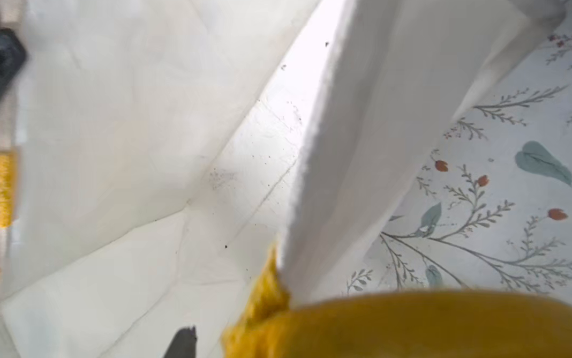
What's the camera depth reading for the spot at pixel [504, 163]? 26.5 cm
What's the camera depth reading for the spot at pixel [5, 222]? 18.8 cm
What's the camera depth reading for the spot at pixel [51, 46]? 15.9 cm
